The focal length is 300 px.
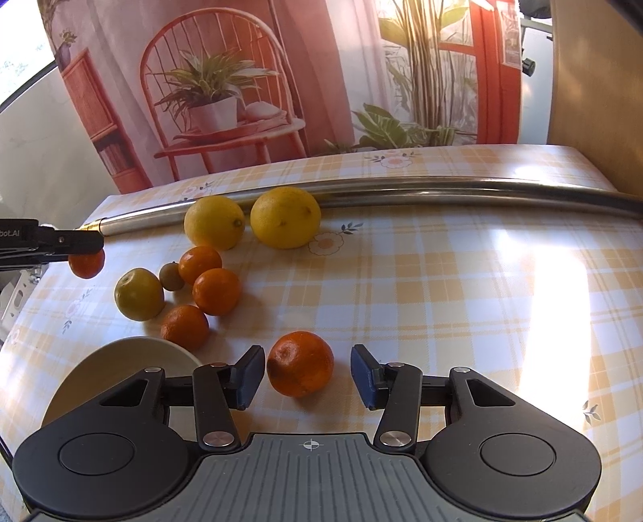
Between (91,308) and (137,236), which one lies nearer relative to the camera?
(91,308)

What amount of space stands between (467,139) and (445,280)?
0.509 m

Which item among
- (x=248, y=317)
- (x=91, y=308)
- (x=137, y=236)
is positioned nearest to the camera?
(x=248, y=317)

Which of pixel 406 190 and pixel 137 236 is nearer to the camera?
pixel 406 190

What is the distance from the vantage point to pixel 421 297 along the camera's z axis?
0.202 m

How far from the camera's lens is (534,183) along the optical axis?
21.7 cm

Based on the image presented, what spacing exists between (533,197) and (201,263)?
12.26 inches

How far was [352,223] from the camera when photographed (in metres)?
0.273

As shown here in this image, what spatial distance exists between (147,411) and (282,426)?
116 mm

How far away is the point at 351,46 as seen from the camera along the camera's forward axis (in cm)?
46.3

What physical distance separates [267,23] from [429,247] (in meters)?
0.576

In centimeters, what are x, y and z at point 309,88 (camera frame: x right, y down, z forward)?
(0.5, -41.9, 56.4)

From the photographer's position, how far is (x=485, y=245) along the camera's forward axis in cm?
21.7

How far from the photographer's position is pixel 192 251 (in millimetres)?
249

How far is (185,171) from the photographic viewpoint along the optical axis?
80.1cm

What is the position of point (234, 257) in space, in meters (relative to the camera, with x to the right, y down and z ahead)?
(-0.068, -0.022, 0.278)

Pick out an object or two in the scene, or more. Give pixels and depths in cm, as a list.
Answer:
- small brown fruit (172, 276): 25.4 cm
- cream plate (121, 361): 19.9 cm
- metal pole (442, 195): 24.8 cm
- yellow-green citrus (139, 294): 22.4 cm
- yellow checked cloth (462, 301): 19.0 cm

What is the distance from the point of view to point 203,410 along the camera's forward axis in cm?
6.8
